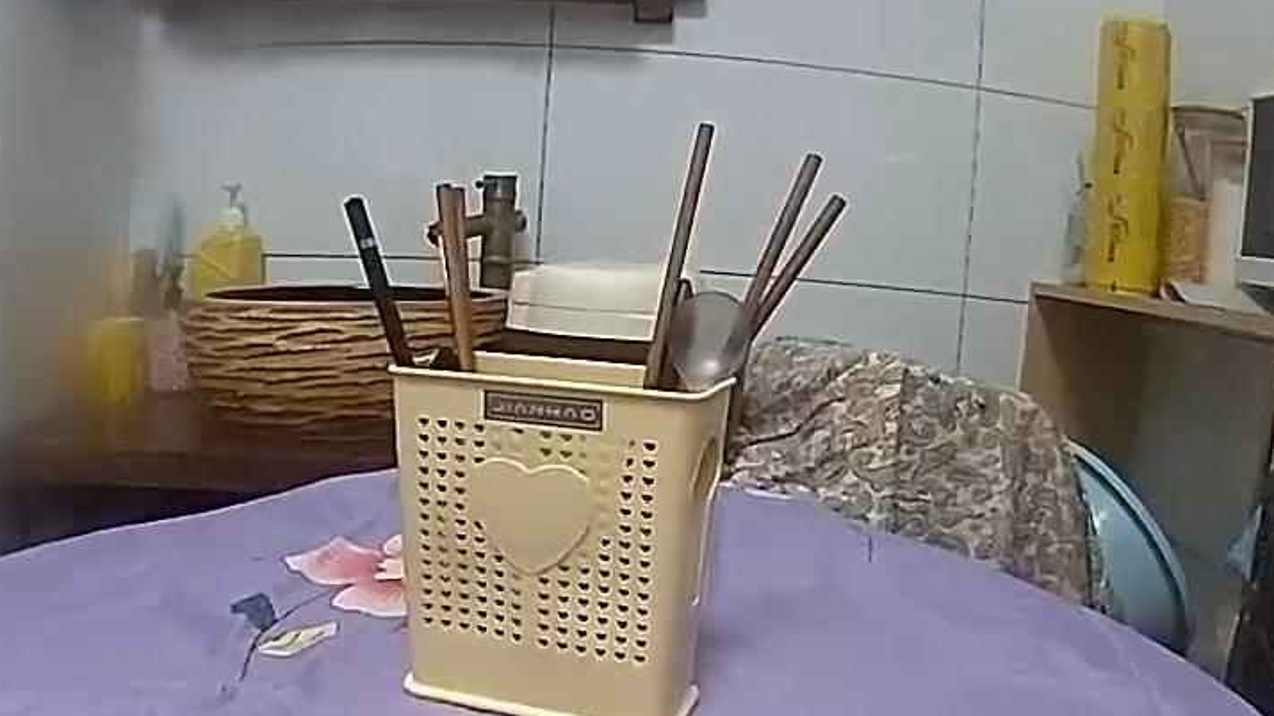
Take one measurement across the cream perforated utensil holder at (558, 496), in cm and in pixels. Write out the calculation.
Real size: about 13.4 cm
Edges: (405, 525), (704, 560)
Size in pixels = sqrt((704 - 405)^2 + (560 - 525)^2) = 301 px
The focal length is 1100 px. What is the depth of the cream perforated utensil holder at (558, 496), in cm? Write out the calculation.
Depth = focal length * real size / size in pixels = 1100 * 13.4 / 301 = 49.0 cm
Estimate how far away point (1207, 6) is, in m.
1.253
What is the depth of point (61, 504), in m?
1.046
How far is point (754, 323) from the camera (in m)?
0.482
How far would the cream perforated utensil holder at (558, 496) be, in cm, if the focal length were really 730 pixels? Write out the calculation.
Depth = focal length * real size / size in pixels = 730 * 13.4 / 301 = 32.5 cm
